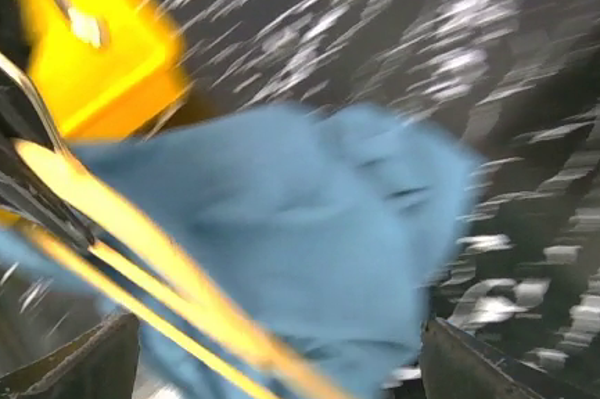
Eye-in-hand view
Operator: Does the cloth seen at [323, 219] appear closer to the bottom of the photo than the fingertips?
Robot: no
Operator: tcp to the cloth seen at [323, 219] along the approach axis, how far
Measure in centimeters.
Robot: 17.5 cm
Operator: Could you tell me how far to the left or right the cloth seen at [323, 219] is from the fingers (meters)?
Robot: right: 0.031 m
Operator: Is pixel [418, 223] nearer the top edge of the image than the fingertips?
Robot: yes
